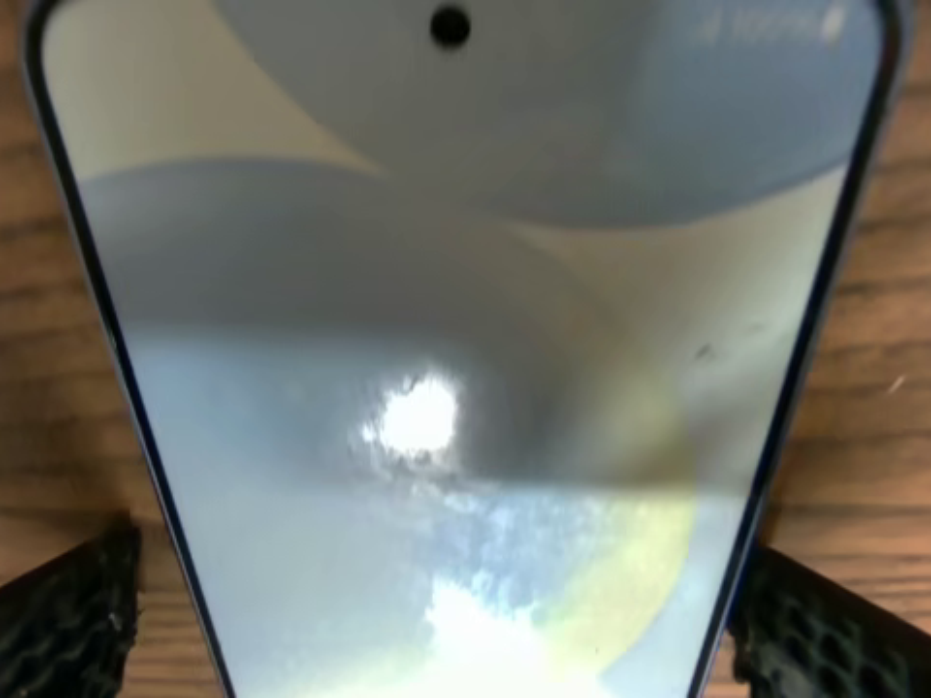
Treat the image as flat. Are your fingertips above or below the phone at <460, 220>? below
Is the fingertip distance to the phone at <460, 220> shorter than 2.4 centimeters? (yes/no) no
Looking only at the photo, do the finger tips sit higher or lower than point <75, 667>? higher
